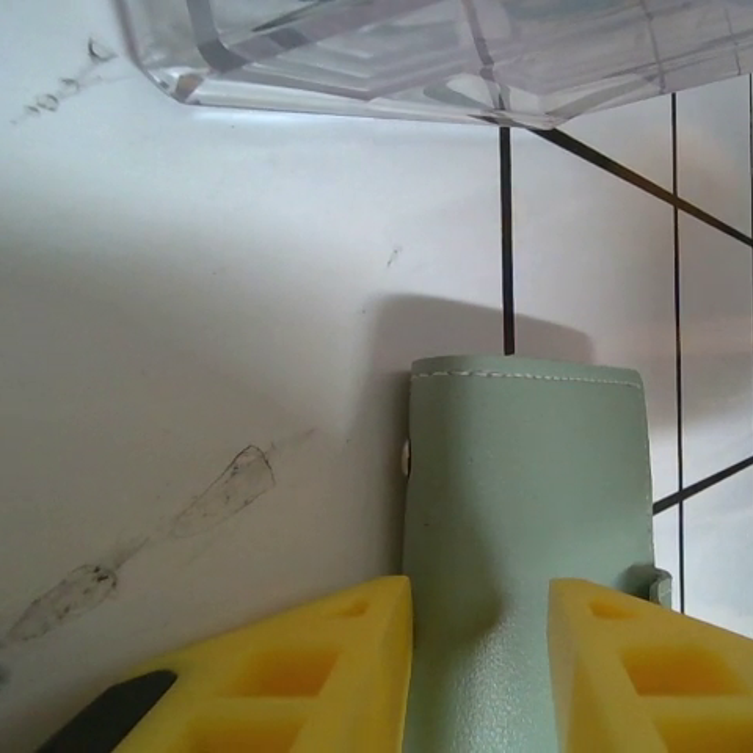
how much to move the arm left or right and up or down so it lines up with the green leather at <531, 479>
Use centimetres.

Right by 0.8 cm, up by 1.2 cm.

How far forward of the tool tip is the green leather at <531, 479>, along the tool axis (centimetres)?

1.6 cm.

